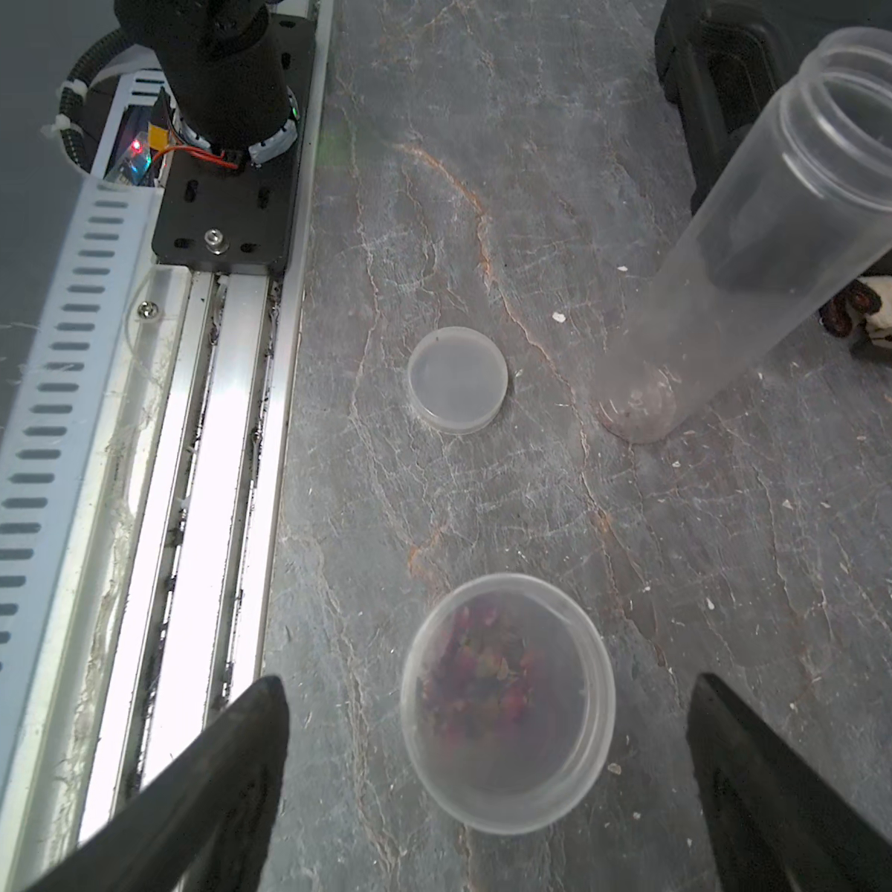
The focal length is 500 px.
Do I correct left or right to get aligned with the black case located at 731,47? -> Right.
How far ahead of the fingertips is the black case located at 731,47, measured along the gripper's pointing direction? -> 14.1 inches.
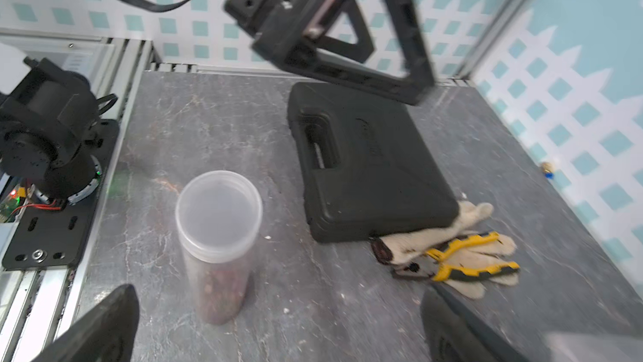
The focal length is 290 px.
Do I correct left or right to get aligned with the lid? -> Left.
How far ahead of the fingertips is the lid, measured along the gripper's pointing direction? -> 3.5 inches.
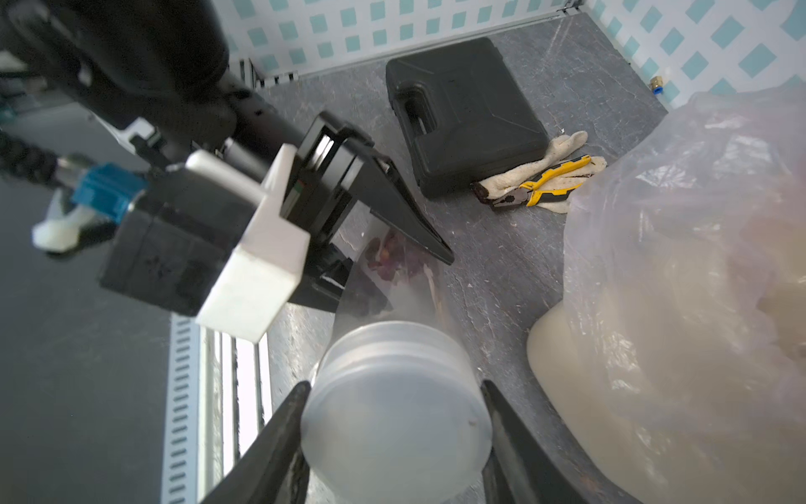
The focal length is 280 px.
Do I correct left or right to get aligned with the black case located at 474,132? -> Right.
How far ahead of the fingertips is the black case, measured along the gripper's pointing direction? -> 14.5 inches.
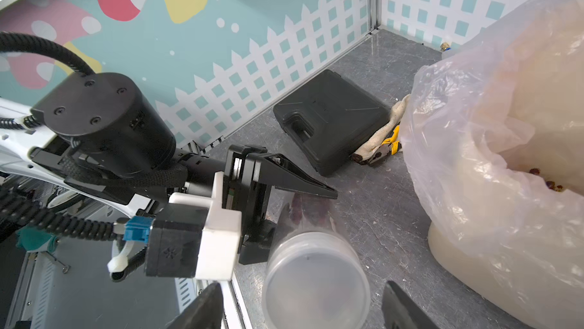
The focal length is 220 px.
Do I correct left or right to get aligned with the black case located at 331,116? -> Right.
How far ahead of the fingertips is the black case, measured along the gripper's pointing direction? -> 17.0 inches.
